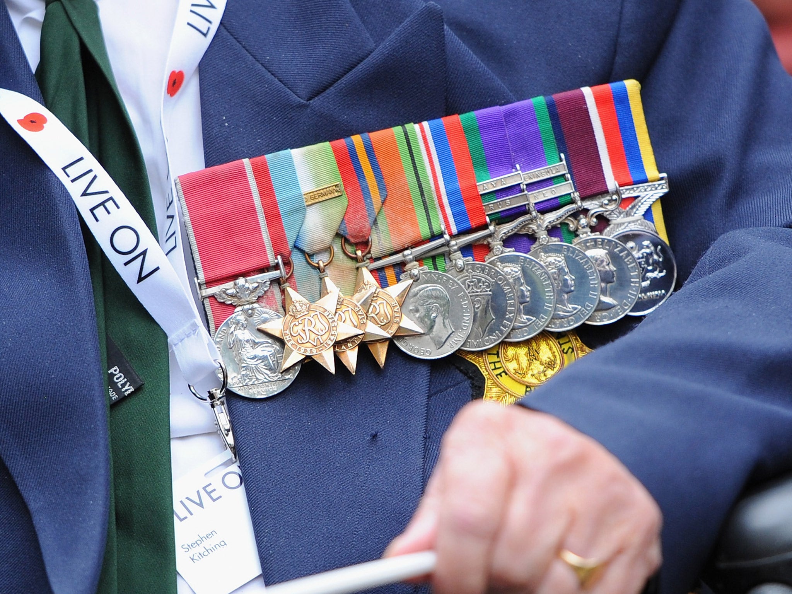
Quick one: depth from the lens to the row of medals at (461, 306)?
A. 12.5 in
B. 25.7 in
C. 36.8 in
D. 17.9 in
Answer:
D. 17.9 in
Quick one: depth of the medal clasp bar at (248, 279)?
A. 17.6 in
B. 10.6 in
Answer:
A. 17.6 in
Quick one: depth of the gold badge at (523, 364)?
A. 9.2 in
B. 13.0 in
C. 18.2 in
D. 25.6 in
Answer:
C. 18.2 in
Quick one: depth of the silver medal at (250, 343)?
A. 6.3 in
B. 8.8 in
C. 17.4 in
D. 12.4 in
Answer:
C. 17.4 in
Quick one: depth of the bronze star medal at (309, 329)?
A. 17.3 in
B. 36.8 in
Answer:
A. 17.3 in
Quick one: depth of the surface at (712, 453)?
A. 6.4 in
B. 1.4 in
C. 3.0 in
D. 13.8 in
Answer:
D. 13.8 in
